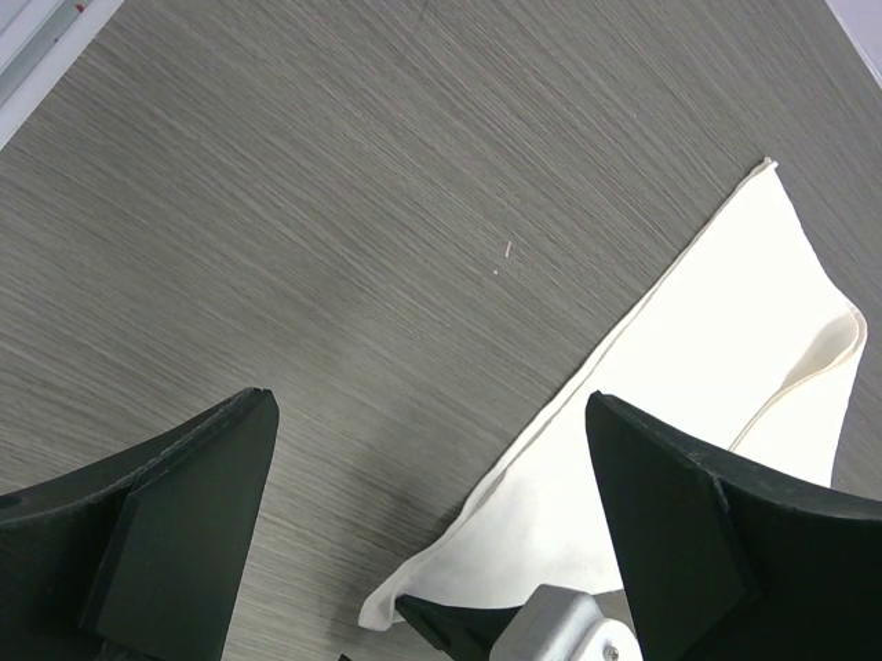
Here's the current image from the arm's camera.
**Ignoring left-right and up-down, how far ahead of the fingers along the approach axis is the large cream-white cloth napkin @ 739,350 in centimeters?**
19.3

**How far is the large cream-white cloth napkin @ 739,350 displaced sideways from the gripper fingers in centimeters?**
right by 25.4

